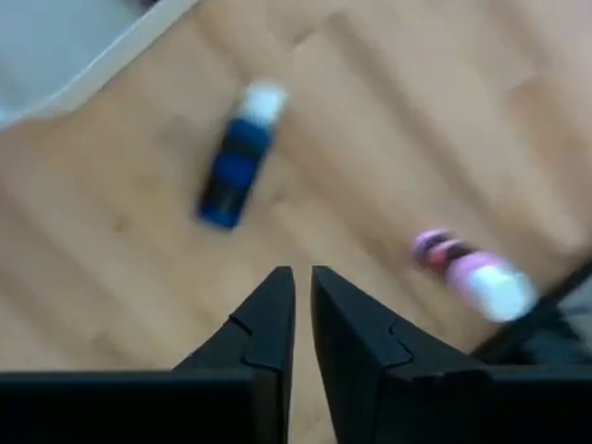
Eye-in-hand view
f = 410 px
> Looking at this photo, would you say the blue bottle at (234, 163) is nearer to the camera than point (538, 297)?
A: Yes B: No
A
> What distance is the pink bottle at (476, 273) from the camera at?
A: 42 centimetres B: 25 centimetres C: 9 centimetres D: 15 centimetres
B
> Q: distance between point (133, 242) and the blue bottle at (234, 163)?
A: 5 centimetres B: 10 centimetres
B
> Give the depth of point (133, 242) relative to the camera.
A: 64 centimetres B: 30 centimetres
B
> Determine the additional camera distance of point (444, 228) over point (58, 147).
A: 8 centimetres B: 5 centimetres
B
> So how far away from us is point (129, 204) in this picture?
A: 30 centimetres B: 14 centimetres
A
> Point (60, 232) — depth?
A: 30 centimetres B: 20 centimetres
A
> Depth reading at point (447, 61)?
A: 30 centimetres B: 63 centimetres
A
